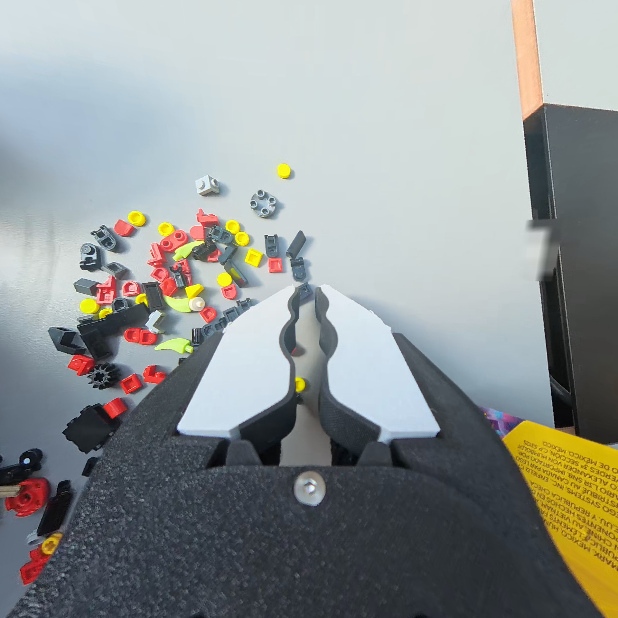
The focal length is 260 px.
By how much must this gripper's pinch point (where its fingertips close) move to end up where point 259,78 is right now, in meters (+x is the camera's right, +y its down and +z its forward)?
(-0.031, -0.136, 0.021)

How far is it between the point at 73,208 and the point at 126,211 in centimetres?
2.7

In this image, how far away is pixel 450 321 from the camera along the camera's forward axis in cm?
17.4

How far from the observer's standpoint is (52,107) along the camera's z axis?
14.4cm

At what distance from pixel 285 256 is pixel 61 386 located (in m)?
0.138

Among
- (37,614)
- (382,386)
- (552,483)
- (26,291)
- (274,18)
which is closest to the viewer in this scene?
(37,614)

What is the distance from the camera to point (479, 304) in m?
0.178

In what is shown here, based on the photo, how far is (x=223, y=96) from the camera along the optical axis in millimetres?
160

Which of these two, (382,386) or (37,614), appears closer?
(37,614)

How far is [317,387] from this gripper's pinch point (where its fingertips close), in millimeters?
59

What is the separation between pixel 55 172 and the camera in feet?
0.466

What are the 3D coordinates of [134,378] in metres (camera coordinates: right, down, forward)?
(-0.093, 0.037, 0.138)

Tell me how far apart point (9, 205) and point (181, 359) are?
121mm

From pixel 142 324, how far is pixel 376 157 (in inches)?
7.02

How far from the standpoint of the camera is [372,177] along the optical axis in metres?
0.172

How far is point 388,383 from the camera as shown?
0.248 ft

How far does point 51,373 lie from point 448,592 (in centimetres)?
18.3

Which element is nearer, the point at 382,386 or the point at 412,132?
the point at 382,386

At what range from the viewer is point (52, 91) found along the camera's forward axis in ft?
0.474

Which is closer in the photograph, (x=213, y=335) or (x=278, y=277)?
(x=213, y=335)

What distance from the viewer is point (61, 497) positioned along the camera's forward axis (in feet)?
0.417

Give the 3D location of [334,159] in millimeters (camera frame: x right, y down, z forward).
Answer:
(16, -97, 169)

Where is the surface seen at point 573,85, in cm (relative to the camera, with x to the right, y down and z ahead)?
(20.9, -17.7, 20.5)

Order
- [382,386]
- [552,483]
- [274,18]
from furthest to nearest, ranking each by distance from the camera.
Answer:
1. [274,18]
2. [552,483]
3. [382,386]

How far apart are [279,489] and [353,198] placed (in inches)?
6.47

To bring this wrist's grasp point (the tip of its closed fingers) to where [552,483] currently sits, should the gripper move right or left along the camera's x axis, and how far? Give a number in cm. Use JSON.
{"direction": "right", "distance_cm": 9.7}

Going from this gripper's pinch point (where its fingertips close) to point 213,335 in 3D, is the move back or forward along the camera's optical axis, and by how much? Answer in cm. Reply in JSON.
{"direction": "back", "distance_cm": 5.1}
